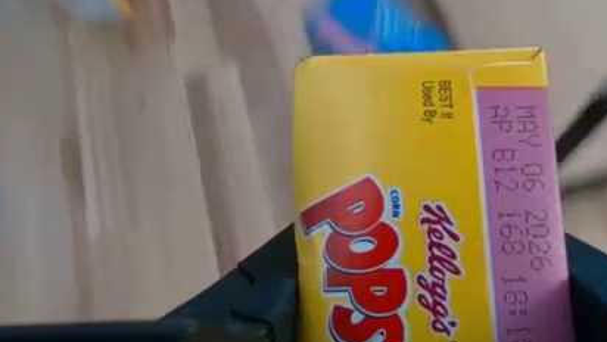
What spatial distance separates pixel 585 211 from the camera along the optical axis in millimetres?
311

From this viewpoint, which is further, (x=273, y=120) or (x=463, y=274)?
(x=273, y=120)

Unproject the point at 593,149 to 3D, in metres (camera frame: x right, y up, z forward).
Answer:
(0.183, 0.013, 0.279)

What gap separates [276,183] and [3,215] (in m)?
0.206

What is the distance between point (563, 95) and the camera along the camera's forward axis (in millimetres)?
293

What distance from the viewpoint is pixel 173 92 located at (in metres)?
0.402

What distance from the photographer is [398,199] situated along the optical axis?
67 mm

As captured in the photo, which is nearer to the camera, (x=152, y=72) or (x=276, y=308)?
(x=276, y=308)

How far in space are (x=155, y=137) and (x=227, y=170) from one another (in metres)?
0.066

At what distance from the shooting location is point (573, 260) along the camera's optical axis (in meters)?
0.072

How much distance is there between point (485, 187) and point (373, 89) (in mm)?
22

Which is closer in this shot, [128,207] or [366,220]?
[366,220]

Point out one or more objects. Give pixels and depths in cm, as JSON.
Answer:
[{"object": "printed panel", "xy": [380, 277], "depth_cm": 6.6}]

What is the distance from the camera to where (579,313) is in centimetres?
6.5

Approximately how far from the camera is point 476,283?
0.063m

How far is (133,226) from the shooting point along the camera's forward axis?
371mm

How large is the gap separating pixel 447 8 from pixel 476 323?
12.32 inches

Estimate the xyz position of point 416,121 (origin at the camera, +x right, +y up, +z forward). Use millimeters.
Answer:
(17, 7, 69)
